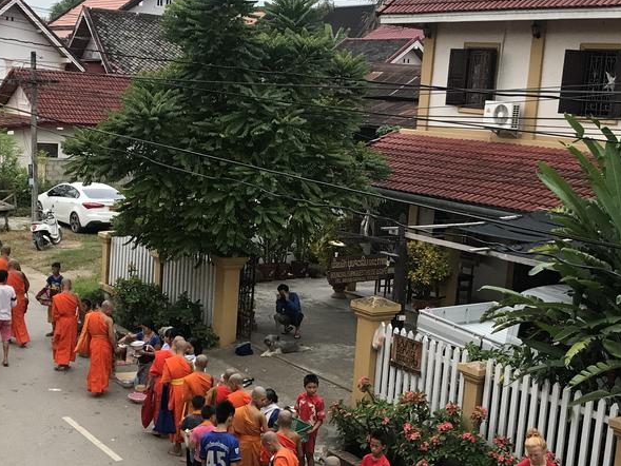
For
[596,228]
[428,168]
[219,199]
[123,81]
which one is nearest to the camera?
[596,228]

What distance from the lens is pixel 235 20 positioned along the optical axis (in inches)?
650

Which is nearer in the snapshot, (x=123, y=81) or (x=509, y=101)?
(x=509, y=101)

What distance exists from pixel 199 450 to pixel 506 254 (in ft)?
16.7

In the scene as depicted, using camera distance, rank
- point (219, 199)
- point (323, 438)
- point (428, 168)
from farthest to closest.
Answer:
point (428, 168) → point (219, 199) → point (323, 438)

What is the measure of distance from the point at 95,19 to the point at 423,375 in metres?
36.8

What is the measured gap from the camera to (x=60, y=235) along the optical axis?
2823 cm

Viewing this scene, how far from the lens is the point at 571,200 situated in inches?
428

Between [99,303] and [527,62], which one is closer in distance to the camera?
[99,303]

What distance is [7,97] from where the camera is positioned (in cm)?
3777

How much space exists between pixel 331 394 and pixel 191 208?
3726 millimetres

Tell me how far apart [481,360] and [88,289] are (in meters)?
10.8

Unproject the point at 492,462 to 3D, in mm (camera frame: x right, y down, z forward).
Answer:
(1923, 2417, 10712)

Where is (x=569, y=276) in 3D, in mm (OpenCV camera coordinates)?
(2657, 451, 10528)

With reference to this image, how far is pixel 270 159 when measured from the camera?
1604 cm

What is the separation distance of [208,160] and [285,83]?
1752mm

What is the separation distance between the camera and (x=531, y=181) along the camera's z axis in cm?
1667

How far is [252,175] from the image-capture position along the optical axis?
15862 mm

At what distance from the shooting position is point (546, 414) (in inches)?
418

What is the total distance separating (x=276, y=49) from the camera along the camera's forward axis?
16477 mm

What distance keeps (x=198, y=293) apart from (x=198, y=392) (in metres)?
6.55

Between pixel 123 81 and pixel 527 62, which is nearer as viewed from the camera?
pixel 527 62

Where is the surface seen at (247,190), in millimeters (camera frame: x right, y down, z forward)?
(-966, -646, 15714)
